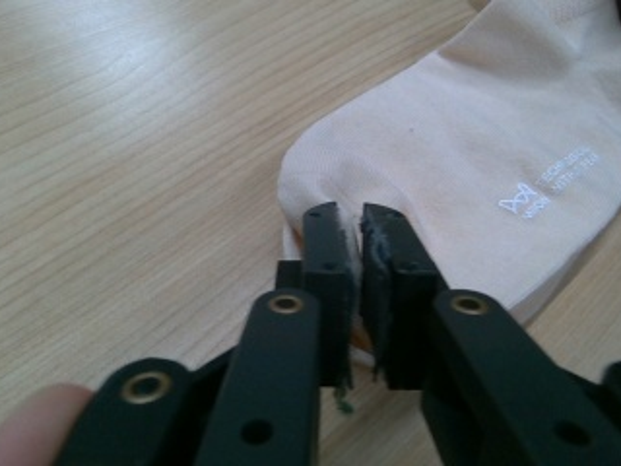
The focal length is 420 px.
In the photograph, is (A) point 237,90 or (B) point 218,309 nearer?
(B) point 218,309

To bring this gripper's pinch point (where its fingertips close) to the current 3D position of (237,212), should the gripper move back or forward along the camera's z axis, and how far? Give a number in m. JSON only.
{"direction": "forward", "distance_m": 0.025}

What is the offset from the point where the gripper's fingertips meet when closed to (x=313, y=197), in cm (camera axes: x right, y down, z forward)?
(-0.8, -1.7, 0.3)

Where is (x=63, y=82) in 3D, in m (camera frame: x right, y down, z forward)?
(-0.099, -0.060, 0.166)

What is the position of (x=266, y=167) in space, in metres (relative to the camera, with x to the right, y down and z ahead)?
(-0.015, -0.023, 0.148)

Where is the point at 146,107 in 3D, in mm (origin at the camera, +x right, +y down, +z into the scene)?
(-63, -48, 161)

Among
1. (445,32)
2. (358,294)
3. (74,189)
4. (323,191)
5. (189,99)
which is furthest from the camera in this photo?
(445,32)

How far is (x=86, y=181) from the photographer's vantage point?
0.143 m

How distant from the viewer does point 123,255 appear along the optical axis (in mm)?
130

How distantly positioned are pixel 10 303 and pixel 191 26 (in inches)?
5.27

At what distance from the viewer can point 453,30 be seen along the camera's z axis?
18.8 centimetres

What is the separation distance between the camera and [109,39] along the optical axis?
18.0 cm

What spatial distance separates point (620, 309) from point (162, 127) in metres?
0.163

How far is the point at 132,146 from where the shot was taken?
0.496 ft

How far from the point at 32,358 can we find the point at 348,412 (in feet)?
0.286

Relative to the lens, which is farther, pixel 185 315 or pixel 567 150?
pixel 567 150

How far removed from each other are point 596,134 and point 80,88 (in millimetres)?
197

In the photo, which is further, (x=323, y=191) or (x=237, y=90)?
(x=237, y=90)

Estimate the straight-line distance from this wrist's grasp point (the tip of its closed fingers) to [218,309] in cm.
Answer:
4.0

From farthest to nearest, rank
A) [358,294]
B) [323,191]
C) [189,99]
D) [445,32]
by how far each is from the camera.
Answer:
1. [445,32]
2. [189,99]
3. [323,191]
4. [358,294]

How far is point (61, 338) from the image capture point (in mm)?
117

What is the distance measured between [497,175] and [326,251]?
0.080 m

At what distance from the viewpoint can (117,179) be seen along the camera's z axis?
0.473 ft

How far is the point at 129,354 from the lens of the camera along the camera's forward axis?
11.5 cm

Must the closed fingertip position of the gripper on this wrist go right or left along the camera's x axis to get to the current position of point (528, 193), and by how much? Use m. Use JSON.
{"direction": "right", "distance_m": 0.060}

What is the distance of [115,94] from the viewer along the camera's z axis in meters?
0.164

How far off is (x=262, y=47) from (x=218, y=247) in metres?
0.097
